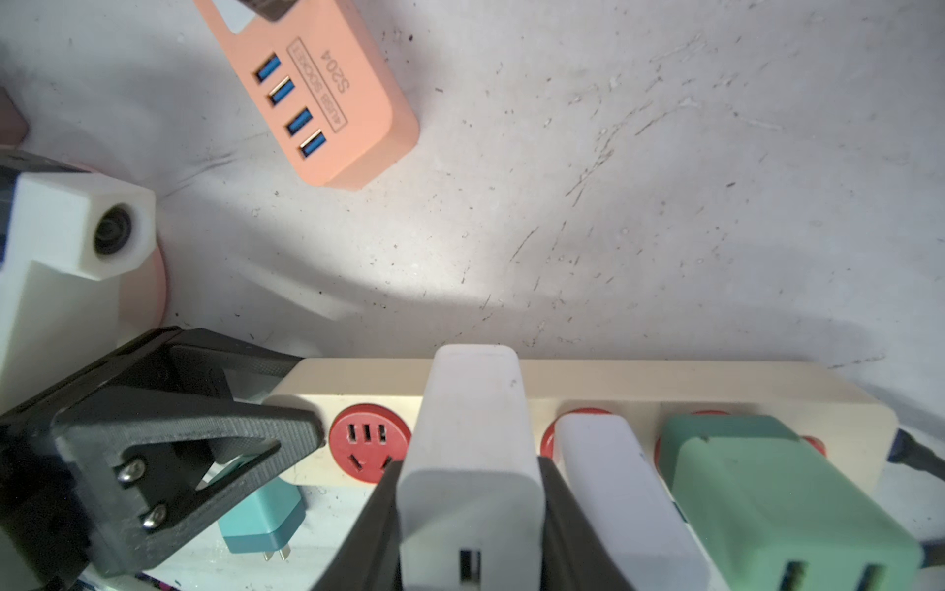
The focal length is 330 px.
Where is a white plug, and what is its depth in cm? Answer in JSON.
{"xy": [469, 410], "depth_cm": 8.8}
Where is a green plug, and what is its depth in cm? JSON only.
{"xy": [766, 502], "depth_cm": 9.1}
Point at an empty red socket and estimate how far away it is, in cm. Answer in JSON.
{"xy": [367, 436], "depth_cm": 14.0}
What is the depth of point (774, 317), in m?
0.148
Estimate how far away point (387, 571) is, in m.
0.070
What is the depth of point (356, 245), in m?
0.172
